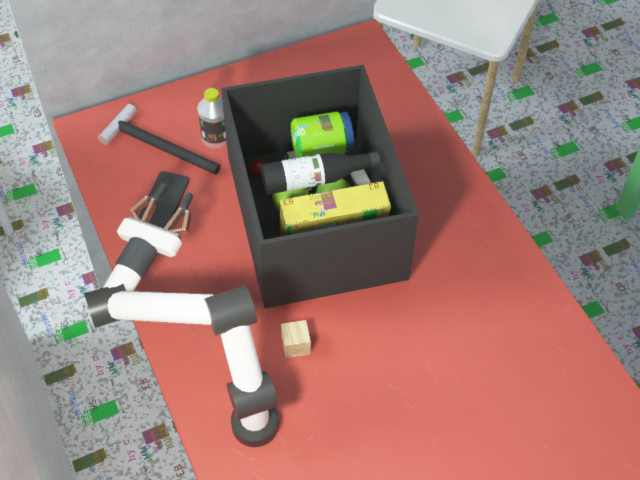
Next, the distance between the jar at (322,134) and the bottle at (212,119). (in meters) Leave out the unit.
0.26

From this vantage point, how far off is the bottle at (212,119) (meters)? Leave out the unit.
2.15

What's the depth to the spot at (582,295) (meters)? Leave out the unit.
2.99

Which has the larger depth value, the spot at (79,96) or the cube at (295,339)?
spot at (79,96)

